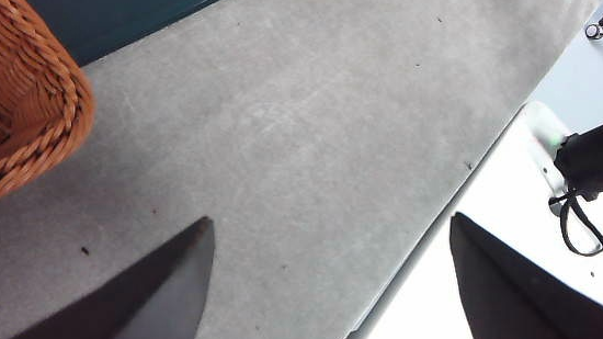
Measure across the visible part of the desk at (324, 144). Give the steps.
Real size: about 25.6 cm
Edges: (168, 27), (429, 224)
Size in pixels = sqrt((429 - 168)^2 + (224 - 27)^2) = 327 px
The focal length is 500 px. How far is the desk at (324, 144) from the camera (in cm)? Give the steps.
Distance = focal length * real size / size in pixels = 500 * 25.6 / 327 = 39.1 cm
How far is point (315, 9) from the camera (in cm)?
44.6
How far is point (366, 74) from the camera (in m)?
0.44
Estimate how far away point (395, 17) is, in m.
0.49
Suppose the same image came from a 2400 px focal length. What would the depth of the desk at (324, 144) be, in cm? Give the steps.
Distance = focal length * real size / size in pixels = 2400 * 25.6 / 327 = 187.9 cm
